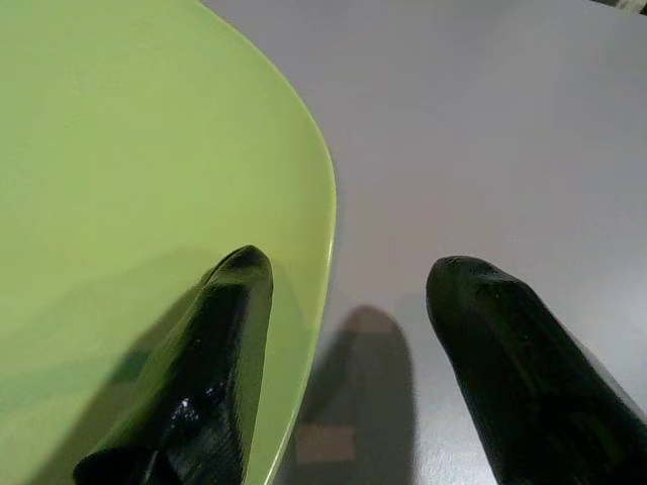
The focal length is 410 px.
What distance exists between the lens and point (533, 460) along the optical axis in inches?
2.50

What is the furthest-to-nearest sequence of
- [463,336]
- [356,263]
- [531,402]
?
1. [356,263]
2. [463,336]
3. [531,402]

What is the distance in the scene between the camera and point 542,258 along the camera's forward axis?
0.135 meters

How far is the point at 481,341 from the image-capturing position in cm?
7.6

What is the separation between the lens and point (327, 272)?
0.112 metres

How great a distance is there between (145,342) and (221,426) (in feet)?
0.150

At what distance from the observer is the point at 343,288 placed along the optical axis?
0.111m

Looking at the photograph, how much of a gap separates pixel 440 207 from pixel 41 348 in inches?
4.69

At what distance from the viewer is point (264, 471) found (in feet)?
0.289

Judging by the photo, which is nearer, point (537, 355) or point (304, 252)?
point (537, 355)

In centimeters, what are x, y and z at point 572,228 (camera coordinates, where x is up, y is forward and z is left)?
(0.3, 14.6, -8.8)

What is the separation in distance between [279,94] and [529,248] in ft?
0.335

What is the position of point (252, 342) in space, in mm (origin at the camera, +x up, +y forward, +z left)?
(-20, 76, 14)

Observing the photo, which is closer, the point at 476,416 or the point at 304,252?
the point at 476,416

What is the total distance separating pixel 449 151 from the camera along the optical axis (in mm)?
159

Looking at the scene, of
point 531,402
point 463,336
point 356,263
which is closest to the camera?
point 531,402

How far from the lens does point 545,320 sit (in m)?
0.067

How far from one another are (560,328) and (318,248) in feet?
0.211

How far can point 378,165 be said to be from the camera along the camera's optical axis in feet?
0.467

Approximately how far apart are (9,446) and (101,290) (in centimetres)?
3.6

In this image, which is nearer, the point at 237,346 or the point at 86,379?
the point at 237,346

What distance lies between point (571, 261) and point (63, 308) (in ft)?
0.499

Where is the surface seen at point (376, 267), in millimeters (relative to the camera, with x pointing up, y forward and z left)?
(-9, 117, -14)
